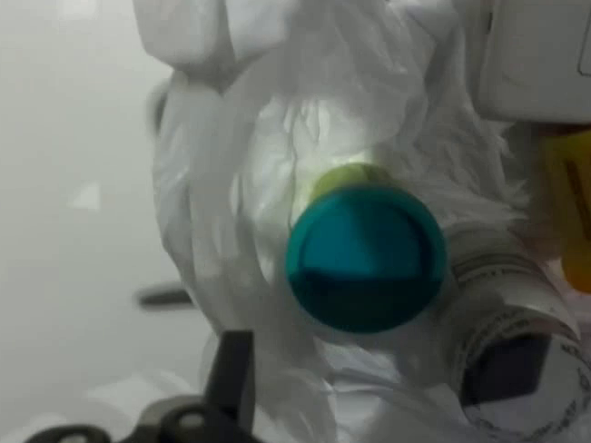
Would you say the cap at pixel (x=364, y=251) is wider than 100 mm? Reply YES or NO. NO.
